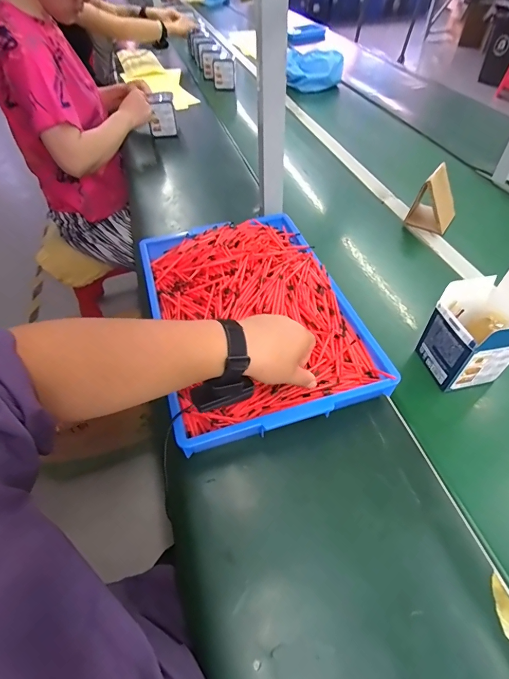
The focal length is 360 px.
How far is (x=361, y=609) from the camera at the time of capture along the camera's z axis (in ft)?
1.10

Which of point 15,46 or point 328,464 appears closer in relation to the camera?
point 328,464

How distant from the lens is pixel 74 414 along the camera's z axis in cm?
34.3

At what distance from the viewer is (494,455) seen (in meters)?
1.24

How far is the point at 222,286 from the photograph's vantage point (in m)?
0.53

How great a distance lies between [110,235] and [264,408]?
88.9 centimetres

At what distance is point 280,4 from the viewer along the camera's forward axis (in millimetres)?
532

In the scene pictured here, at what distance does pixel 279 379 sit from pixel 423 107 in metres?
1.64

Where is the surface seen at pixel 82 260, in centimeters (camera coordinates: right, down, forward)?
(-57.8, -26.6, 121.4)

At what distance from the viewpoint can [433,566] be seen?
0.36 m

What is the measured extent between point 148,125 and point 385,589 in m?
1.20

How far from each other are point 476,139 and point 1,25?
161.6 cm

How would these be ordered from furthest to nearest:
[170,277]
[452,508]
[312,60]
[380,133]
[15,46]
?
[380,133], [312,60], [15,46], [170,277], [452,508]

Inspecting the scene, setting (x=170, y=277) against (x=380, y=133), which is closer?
(x=170, y=277)

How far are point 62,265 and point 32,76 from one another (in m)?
0.55

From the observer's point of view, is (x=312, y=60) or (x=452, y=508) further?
(x=312, y=60)

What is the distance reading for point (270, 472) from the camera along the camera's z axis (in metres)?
0.42

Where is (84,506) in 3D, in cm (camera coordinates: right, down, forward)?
(-43.8, 43.1, 91.8)

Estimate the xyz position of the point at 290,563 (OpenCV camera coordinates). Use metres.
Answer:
(0.037, 0.232, 0.366)

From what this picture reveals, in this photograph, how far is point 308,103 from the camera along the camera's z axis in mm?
1475

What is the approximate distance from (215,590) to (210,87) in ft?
5.79

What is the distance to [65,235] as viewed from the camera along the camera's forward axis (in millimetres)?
1138

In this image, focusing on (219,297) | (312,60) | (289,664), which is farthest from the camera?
(312,60)
